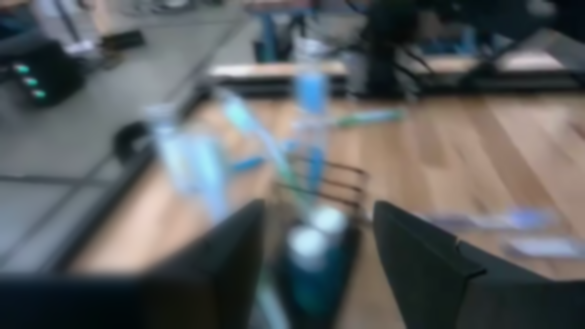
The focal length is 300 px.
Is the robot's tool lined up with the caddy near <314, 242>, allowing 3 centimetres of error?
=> no
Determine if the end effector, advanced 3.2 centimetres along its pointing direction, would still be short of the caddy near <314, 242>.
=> yes
